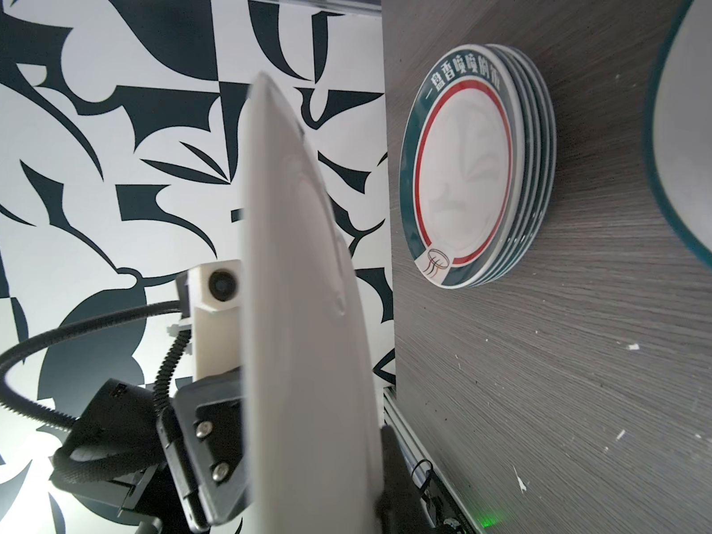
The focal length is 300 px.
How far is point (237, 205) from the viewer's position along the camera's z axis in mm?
558

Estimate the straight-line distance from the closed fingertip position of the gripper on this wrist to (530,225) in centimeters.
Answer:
19.1

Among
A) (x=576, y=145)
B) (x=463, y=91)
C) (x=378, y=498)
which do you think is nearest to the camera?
(x=378, y=498)

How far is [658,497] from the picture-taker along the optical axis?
17.3cm

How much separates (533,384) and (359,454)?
0.806 feet

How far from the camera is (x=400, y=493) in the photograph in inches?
2.54

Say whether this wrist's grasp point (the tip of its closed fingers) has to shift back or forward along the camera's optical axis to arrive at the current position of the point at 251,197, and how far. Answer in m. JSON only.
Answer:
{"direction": "back", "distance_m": 0.028}

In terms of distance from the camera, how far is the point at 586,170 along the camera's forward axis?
0.201 meters

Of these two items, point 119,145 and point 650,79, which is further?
point 119,145

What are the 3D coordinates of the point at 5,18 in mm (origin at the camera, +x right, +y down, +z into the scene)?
(-516, -345, 451)

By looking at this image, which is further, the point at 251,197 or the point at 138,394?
the point at 138,394

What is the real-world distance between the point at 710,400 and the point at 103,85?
2.478ft

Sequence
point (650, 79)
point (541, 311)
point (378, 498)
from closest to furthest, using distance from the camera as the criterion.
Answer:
point (378, 498), point (650, 79), point (541, 311)

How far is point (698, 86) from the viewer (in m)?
0.134

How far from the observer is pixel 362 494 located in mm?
65

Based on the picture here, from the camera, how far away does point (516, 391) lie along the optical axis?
279 mm

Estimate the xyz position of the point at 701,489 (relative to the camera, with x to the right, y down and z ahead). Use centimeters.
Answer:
(18.4, 11.0, 15.4)

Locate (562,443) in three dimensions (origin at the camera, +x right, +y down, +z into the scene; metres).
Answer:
(0.166, 0.132, 0.235)

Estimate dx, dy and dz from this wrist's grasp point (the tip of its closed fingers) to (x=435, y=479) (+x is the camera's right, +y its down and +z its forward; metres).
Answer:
(0.118, 0.243, 0.342)

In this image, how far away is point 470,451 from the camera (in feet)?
1.185

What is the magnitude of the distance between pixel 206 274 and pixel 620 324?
0.264 meters

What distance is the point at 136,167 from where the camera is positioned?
0.509 metres

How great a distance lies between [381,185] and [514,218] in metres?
0.437

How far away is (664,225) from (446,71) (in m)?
0.208

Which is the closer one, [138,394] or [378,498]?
[378,498]

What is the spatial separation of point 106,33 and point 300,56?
30.3cm

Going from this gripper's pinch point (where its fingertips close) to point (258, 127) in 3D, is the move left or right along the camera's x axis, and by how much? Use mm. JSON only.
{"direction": "left", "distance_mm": 23}
